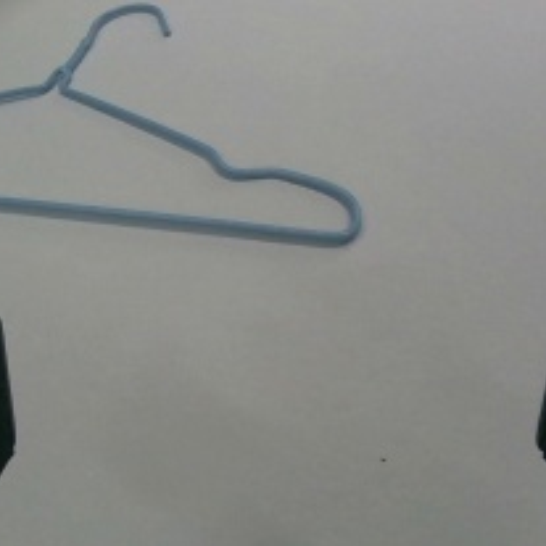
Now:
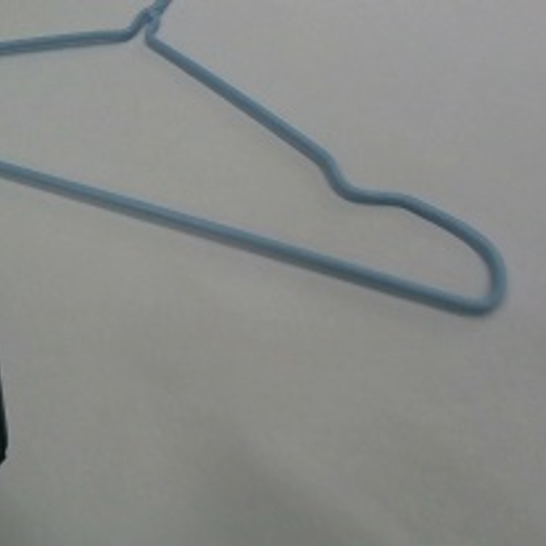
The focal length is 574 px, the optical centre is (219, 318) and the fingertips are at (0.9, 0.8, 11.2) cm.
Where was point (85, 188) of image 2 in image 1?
[9, 200]
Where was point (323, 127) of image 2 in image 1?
[207, 131]
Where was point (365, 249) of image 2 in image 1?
[246, 211]
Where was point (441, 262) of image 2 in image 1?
[309, 211]
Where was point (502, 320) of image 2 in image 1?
[361, 246]
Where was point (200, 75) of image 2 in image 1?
[106, 109]
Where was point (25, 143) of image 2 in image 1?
out of view
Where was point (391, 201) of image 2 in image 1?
[266, 175]
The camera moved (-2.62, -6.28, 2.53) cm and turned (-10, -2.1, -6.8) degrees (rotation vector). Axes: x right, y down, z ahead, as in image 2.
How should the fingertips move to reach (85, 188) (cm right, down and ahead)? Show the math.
In image 1: (9, 200)
Lens distortion: small
Without the rotation = (9, 200) rotated by (10, 2.1, 6.8) degrees = (44, 68)
Parallax in y = 68 - 188 = -120 px
Pixels from centre = 68 - 318 = -250 px
Depth = (focal length * move down - pixels from centre * move ahead) / parallax = (574 * (-6.28) - (-250) * 2.53) / (-120) = (-3604.72 - (-632.5)) / (-120) = -2972.22 / (-120) = 24.8 cm
Right of the camera = (x - centre x) * depth / focal length = (85 - 219) * 24.8 / 574 = -5.8 cm
Down from the camera = (y - centre y) * depth / focal length = (188 - 318) * 24.8 / 574 = -5.6 cm
From the fingertips = (right, down, depth) - fingertips = (-5.8, -5.6, 24.8) - (0.9, 0.8, 11.2) = (-6.7, -6.4, 13.6) cm
If I closed now, would that point be between the fingertips? no
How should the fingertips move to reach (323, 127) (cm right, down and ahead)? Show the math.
In image 1: (207, 131)
Lens distortion: small
Without the rotation = (207, 131) rotated by (10, 2.1, 6.8) degrees = (258, 13)
Parallax in y = 13 - 127 = -114 px
Pixels from centre = 13 - 318 = -305 px
Depth = (focal length * move down - pixels from centre * move ahead) / parallax = (574 * (-6.28) - (-305) * 2.53) / (-114) = (-3604.72 - (-771.65)) / (-114) = -2833.07 / (-114) = 24.9 cm
Right of the camera = (x - centre x) * depth / focal length = (323 - 219) * 24.9 / 574 = 4.5 cm
Down from the camera = (y - centre y) * depth / focal length = (127 - 318) * 24.9 / 574 = -8.3 cm
From the fingertips = (right, down, depth) - fingertips = (4.5, -8.3, 24.9) - (0.9, 0.8, 11.2) = (3.6, -9.1, 13.7) cm
If I closed now, would that point be between the fingertips? no
